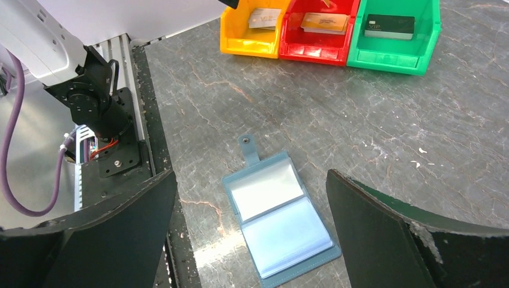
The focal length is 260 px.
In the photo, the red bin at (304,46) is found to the right of the gripper.
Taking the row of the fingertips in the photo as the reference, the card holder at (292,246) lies below it.
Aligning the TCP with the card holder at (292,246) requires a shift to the right.
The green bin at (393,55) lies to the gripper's right.
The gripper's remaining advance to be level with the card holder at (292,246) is 2.3 centimetres.
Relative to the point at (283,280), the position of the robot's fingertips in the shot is higher.
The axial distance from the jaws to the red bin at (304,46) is 34.2 centimetres.
